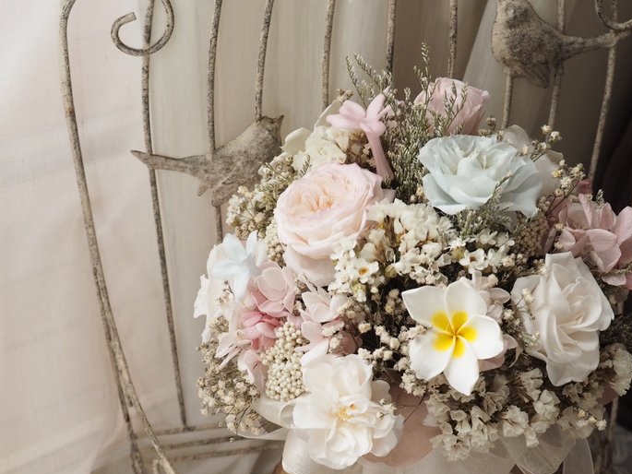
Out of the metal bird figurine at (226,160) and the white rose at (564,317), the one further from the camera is the metal bird figurine.
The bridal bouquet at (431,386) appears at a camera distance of 69.2 centimetres.
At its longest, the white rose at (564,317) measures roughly 6.2 centimetres.
